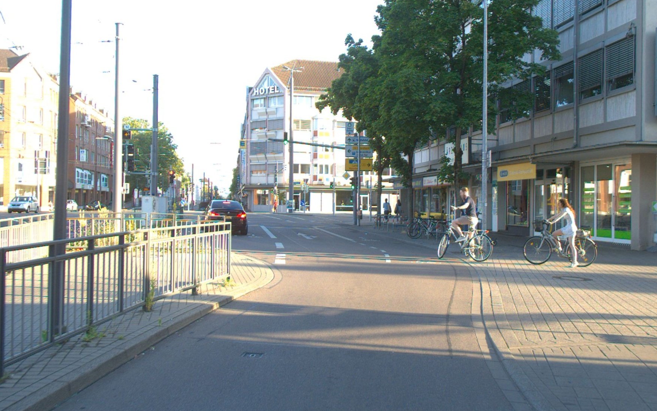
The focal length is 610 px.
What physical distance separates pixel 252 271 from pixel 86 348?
657cm

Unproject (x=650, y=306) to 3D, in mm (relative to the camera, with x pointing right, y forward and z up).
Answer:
(4905, 9255, -1459)

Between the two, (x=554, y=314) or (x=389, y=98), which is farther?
(x=389, y=98)

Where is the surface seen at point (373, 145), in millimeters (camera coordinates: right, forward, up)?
(2778, 37634, 3529)

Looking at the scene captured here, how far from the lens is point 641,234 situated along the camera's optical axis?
64.5ft

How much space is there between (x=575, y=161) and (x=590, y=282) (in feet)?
41.5

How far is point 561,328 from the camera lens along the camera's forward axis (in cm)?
745

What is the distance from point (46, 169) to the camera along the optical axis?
257ft

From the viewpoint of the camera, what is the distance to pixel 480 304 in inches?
356

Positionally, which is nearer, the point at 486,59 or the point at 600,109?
the point at 486,59

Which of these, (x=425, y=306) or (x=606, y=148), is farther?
(x=606, y=148)

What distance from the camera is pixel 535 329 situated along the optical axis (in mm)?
7314

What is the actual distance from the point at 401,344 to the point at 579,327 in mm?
2581

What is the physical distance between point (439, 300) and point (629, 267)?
8.34m

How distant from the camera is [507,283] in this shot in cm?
1131

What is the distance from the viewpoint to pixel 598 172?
23379 mm

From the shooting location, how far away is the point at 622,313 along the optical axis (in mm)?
8510

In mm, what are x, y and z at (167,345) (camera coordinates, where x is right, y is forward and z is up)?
(-1644, 6189, -1355)

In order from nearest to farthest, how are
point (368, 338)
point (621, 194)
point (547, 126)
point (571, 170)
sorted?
point (368, 338), point (621, 194), point (571, 170), point (547, 126)

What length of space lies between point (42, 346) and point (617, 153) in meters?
19.5

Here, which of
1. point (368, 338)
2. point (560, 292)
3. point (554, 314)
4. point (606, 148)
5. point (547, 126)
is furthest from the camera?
point (547, 126)

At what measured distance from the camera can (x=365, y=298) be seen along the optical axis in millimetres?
9342

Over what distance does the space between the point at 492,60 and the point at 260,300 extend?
1567 centimetres
